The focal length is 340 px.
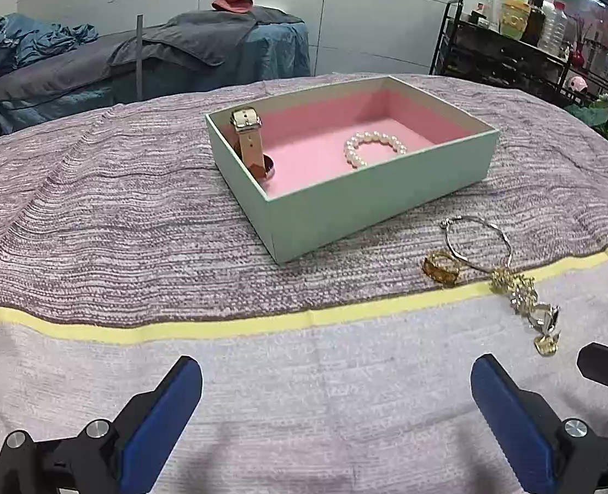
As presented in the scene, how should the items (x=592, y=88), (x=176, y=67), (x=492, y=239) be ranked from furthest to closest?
(x=592, y=88) > (x=176, y=67) > (x=492, y=239)

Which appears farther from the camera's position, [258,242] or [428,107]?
[428,107]

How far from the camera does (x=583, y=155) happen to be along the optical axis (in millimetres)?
360

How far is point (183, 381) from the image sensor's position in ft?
0.323

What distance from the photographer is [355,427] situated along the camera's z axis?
12.6 cm

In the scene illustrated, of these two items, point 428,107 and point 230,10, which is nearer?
point 428,107

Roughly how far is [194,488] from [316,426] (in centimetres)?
5.8

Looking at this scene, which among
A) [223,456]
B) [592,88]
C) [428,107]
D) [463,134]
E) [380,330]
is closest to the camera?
[223,456]

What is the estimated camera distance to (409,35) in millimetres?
1111

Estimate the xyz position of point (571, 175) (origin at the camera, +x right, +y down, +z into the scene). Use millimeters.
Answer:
(287, -82, 276)

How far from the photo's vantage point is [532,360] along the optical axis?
140 mm

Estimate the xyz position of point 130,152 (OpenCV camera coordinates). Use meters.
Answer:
(-0.182, -0.099, 0.308)

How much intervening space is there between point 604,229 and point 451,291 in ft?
0.577

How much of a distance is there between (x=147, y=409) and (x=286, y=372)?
0.081m

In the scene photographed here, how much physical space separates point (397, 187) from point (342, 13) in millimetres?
1296

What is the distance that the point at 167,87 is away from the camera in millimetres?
761

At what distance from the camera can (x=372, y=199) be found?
0.674 ft

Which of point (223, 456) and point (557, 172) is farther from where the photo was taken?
point (557, 172)

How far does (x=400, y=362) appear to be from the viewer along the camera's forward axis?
0.150m

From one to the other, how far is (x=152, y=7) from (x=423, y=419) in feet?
6.134

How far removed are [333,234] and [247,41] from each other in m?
0.775

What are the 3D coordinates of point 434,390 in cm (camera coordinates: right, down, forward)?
(5.9, 6.6, 13.7)

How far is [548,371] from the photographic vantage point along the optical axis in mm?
133
